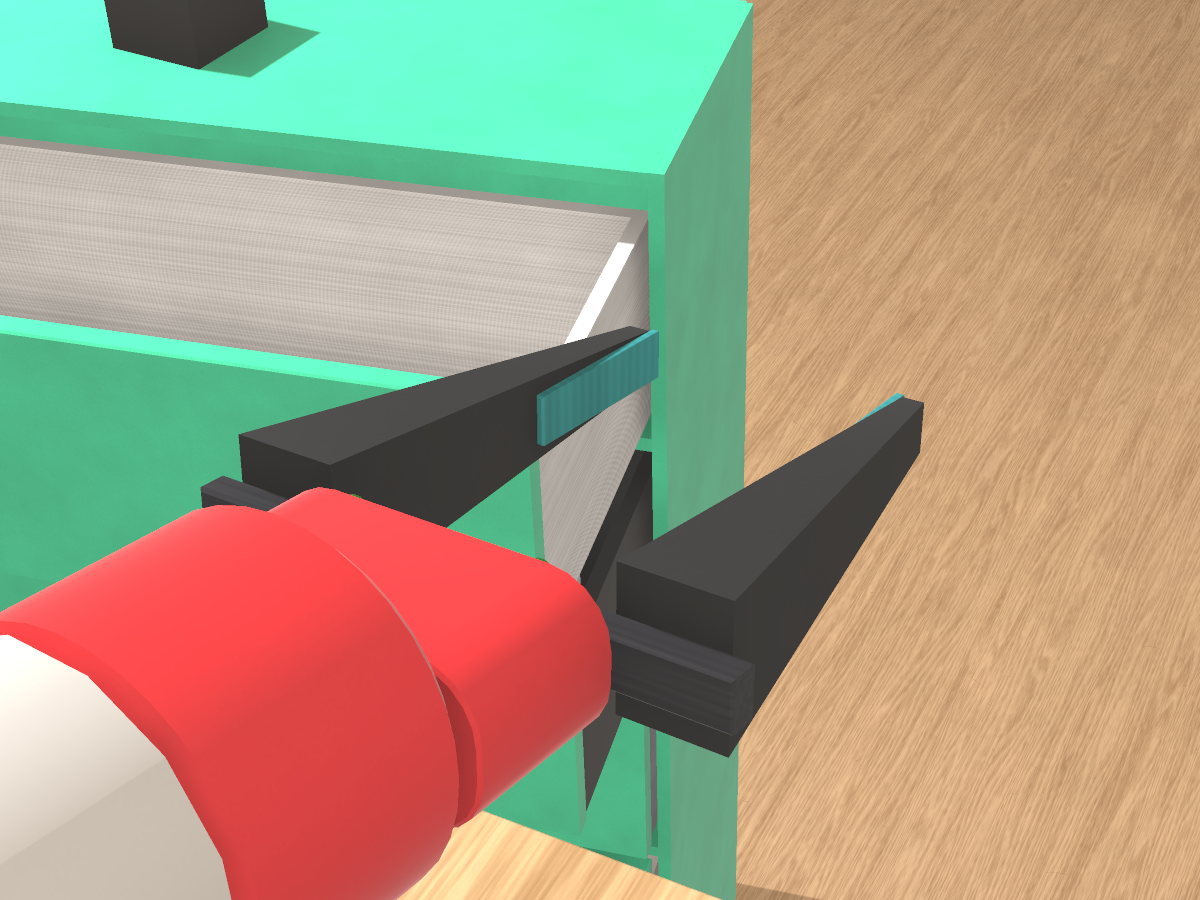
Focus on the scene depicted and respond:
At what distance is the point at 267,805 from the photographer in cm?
22.0

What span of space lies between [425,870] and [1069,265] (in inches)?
80.98

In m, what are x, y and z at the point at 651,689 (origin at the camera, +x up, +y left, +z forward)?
(-0.033, -0.007, 0.268)

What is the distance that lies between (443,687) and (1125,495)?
1.713 m

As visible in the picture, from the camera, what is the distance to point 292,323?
100.8cm

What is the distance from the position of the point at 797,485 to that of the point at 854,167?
7.089 ft

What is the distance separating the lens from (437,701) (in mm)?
242

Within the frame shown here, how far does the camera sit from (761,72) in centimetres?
263.2

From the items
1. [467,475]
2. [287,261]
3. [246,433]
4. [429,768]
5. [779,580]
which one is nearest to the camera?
[429,768]

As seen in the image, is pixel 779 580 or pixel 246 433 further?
pixel 246 433

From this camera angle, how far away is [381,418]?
1.043 ft

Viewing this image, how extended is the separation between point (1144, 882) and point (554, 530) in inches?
33.56

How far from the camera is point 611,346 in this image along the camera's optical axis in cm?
35.8

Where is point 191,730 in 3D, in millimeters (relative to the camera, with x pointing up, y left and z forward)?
(-31, 45, 217)

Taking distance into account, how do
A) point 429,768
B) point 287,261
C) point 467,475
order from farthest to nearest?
point 287,261 > point 467,475 > point 429,768

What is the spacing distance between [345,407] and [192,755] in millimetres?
114

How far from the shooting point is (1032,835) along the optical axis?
5.042 feet

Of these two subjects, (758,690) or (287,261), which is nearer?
(758,690)

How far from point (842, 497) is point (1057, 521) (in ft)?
5.242

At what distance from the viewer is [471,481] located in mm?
331

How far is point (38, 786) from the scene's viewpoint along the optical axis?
0.670ft

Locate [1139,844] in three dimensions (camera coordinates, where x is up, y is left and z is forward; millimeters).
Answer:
(-308, -422, 1526)

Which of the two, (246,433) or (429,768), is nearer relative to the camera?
(429,768)
